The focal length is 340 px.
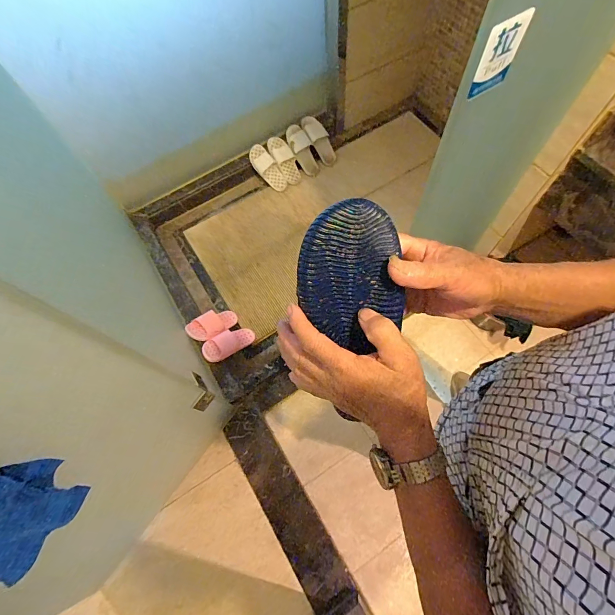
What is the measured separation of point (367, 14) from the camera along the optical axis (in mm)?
1487

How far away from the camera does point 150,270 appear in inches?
63.80

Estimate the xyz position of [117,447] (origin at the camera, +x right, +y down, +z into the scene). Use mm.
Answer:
(-758, 562, 1380)

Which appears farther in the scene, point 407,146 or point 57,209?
point 407,146

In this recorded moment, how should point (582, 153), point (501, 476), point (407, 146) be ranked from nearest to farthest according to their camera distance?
point (501, 476) < point (582, 153) < point (407, 146)

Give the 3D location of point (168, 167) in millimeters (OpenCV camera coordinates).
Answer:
(-671, -679, 1667)

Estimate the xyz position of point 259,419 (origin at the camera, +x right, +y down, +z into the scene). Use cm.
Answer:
(-19.3, 45.0, 139.1)

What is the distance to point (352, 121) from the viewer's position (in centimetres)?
189.9

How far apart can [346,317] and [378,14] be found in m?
1.718

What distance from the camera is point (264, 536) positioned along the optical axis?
4.298ft

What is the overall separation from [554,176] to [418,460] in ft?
3.513

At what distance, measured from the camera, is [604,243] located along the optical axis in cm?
101.9

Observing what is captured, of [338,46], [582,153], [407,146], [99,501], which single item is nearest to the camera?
[582,153]

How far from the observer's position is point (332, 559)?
125.4cm

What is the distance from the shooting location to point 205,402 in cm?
106.9

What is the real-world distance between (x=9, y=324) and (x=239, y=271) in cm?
89.0

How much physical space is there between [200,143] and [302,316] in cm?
162.9

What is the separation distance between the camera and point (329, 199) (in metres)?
1.768

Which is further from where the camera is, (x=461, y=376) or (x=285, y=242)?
(x=285, y=242)

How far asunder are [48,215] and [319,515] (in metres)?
1.637

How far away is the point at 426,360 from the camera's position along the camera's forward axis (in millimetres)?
1415

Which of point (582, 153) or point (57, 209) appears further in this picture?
point (57, 209)

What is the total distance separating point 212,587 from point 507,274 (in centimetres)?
158.8
